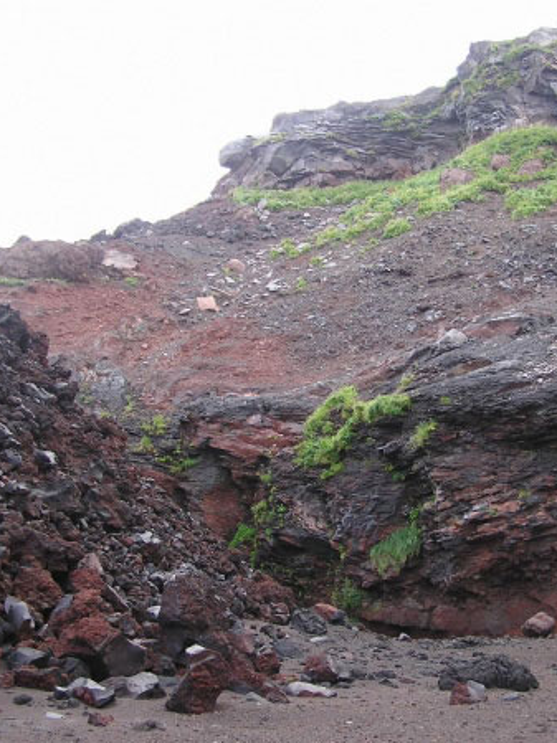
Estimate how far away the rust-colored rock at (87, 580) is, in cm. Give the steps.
Edge pixels: (69, 580), (104, 580)
True size: about 33.9 cm
Size in the image = 104 - 69 = 35 px
Focal length: about 800 px
Distance from the camera = focal length * true size / size in the image = 800 * 33.9 / 35 = 774.9 cm
